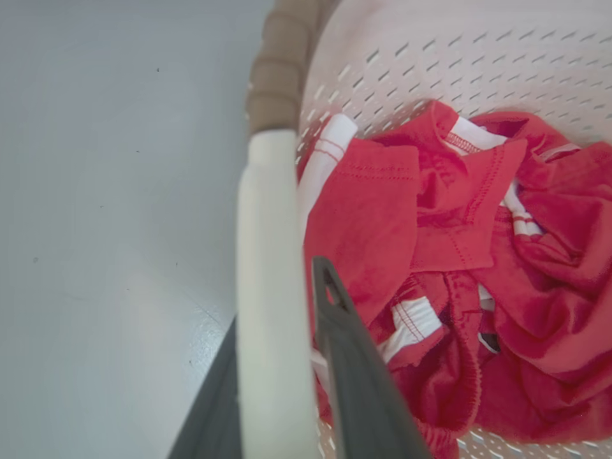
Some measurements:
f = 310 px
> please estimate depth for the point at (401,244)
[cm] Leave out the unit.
14.5
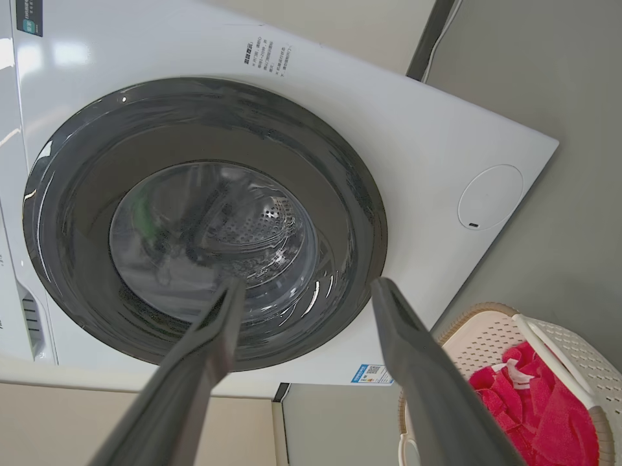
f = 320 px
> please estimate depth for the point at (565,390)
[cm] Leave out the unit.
35.0
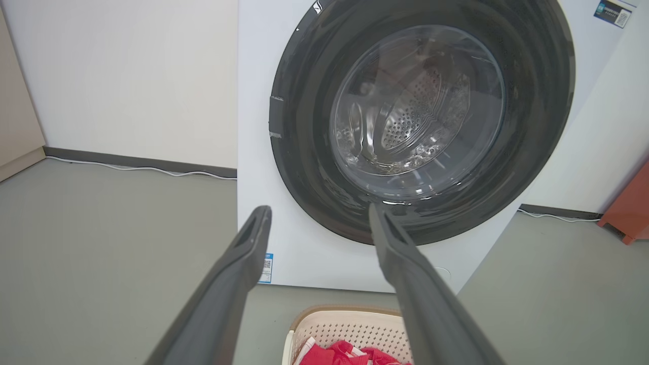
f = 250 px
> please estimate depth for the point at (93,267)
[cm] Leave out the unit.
62.2
